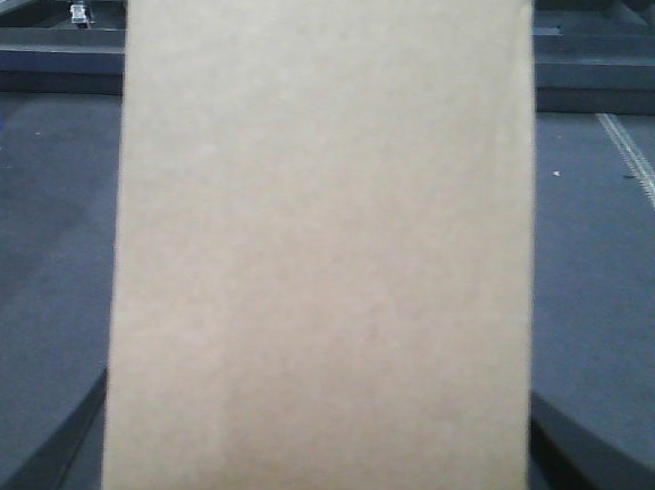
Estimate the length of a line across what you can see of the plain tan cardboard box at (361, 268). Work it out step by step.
True size: about 5.6 cm
Edge pixels: (115, 268), (531, 268)
Apparent size = 531 - 115 = 416 px
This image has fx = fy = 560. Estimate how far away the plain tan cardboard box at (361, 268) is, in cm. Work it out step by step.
Distance = focal length * true size / apparent size = 560 * 5.6 / 416 = 7.5 cm
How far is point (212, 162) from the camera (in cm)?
7.5
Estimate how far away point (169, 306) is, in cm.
7.5
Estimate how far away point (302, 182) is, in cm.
7.4
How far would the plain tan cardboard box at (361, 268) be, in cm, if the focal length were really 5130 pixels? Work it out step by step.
Distance = focal length * true size / apparent size = 5130 * 5.6 / 416 = 69.1 cm
